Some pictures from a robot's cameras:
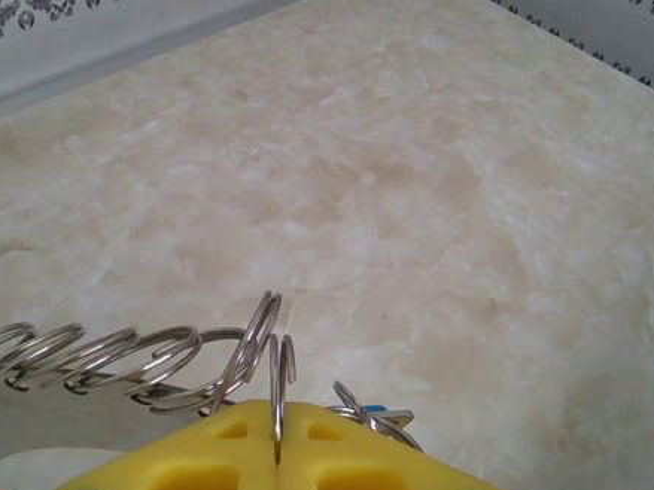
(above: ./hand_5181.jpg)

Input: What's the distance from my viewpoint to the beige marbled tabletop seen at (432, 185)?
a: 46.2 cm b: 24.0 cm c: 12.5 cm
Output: a: 46.2 cm
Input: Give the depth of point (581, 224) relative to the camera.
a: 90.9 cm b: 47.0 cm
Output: b: 47.0 cm
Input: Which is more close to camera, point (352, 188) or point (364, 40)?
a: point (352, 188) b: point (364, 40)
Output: a: point (352, 188)
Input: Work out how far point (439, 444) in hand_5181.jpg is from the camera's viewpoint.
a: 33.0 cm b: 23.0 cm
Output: a: 33.0 cm
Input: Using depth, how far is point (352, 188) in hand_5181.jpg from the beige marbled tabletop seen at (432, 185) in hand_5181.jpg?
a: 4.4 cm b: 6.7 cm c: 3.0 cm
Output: b: 6.7 cm
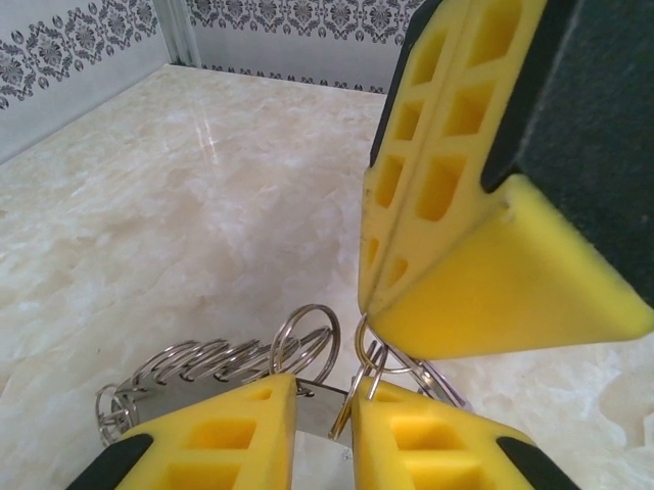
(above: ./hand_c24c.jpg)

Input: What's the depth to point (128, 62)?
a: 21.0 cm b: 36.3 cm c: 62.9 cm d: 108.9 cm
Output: c: 62.9 cm
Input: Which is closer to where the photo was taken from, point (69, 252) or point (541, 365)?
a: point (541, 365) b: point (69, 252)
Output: a: point (541, 365)
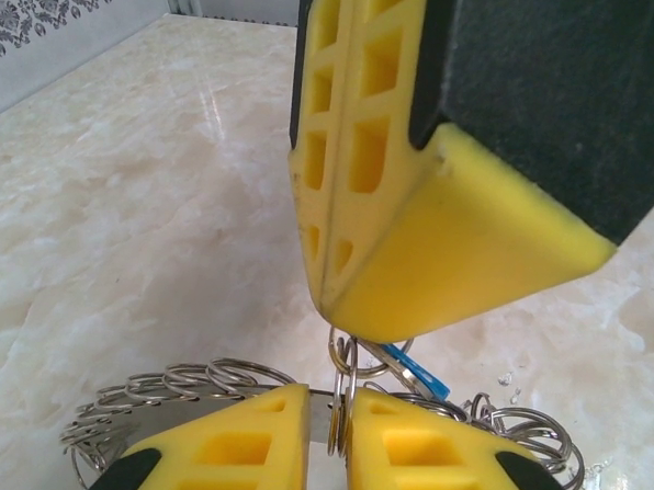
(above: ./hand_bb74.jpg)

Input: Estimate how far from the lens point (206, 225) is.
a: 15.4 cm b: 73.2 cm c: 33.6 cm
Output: c: 33.6 cm
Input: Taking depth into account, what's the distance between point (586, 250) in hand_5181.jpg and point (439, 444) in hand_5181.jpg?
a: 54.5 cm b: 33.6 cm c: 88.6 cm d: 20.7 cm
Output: d: 20.7 cm
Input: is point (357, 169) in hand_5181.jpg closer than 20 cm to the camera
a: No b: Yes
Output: a: No
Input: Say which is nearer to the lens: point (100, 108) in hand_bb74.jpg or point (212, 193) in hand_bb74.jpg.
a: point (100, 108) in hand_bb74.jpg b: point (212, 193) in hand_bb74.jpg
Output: b: point (212, 193) in hand_bb74.jpg
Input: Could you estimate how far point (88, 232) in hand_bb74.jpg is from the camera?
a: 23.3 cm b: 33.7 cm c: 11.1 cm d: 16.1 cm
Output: b: 33.7 cm
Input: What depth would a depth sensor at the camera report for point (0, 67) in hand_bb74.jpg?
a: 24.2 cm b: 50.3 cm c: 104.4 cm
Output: b: 50.3 cm
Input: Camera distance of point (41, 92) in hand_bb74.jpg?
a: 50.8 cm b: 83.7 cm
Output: a: 50.8 cm
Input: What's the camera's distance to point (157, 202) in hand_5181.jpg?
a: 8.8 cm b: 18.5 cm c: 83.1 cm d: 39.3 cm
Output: d: 39.3 cm
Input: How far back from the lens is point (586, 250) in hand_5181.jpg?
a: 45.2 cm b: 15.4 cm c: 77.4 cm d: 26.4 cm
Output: a: 45.2 cm
